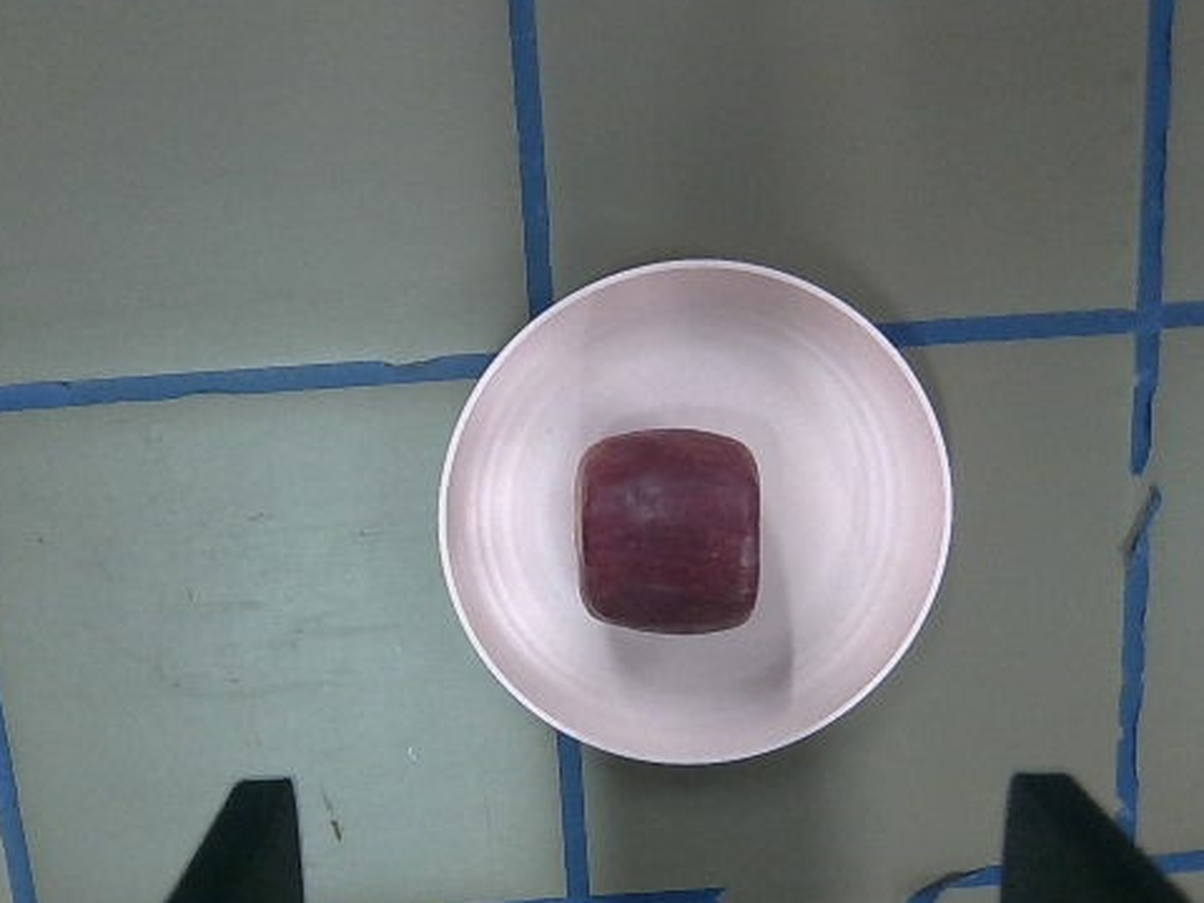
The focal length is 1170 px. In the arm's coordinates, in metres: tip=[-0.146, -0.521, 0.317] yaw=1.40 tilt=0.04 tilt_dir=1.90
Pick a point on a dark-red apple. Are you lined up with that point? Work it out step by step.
Dark-red apple: at (670, 530)
Spot straight below the gripper: (587, 502)
Error right in the picture ≈ 0.028 m
Error up in the picture ≈ -0.008 m
Picture right, in the arm's axes = (cos(yaw), sin(yaw)) = (cos(1.40), sin(1.40)) = (0.170, 0.985)
Picture up, in the arm's axes = (-sin(yaw), cos(yaw)) = (-0.985, 0.170)
Move = error right × picture right + error up × picture up = 0.028 × (0.170, 0.985) + (-0.008) × (-0.985, 0.170) = (0.013, 0.026) m
Goal = tip + move = (-0.146, -0.521) + (0.013, 0.026) = (-0.133, -0.495) m
Length of the move = √(0.013² + 0.026²) = 0.029 m
Lined up (within 0.02 m)? 0.029 ≥ 0.02, so no
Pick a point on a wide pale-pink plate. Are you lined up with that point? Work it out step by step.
Wide pale-pink plate: at (859, 530)
Spot straight below the gripper: (587, 502)
Error right in the picture ≈ 0.111 m
Error up in the picture ≈ -0.025 m
Picture right, in the arm's axes = (cos(yaw), sin(yaw)) = (cos(1.40), sin(1.40)) = (0.170, 0.985)
Picture up, in the arm's axes = (-sin(yaw), cos(yaw)) = (-0.985, 0.170)
Move = error right × picture right + error up × picture up = 0.111 × (0.170, 0.985) + (-0.025) × (-0.985, 0.170) = (0.043, 0.105) m
Goal = tip + move = (-0.146, -0.521) + (0.043, 0.105) = (-0.103, -0.416) m
Length of the move = √(0.043² + 0.105²) = 0.113 m
Lined up (within 0.02 m)? 0.113 ≥ 0.02, so no
